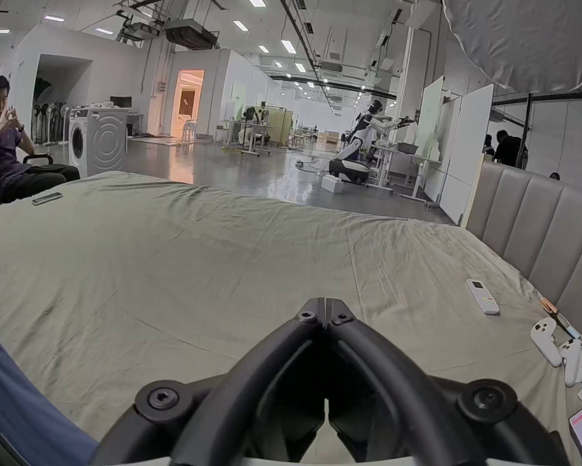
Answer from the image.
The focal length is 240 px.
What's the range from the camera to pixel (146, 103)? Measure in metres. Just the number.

5.75

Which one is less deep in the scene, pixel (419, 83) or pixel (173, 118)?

pixel (419, 83)

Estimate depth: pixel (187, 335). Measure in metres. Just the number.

0.34

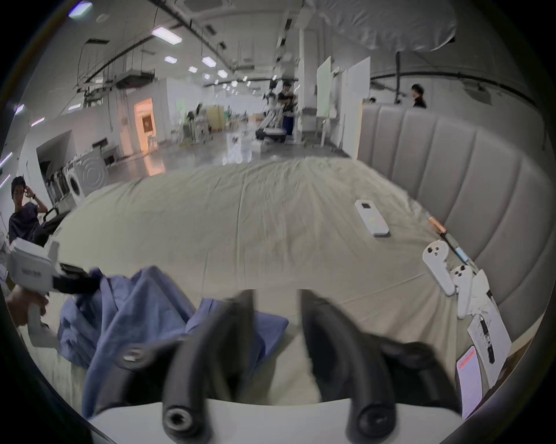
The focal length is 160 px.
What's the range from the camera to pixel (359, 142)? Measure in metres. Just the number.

0.77

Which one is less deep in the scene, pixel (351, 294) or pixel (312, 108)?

pixel (351, 294)

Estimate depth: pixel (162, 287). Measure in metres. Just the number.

0.22

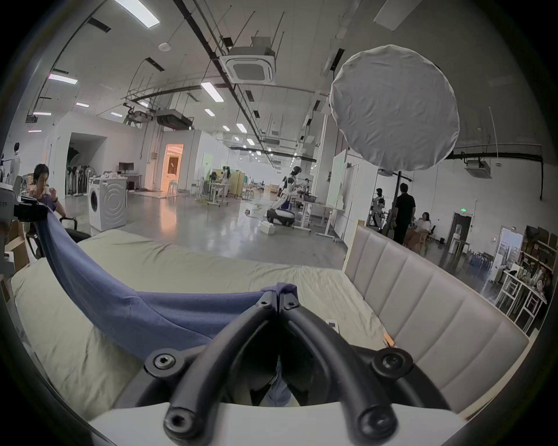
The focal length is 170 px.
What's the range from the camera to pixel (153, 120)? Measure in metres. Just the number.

5.01

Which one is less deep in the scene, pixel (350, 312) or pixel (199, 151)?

pixel (350, 312)

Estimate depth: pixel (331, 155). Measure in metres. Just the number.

5.50

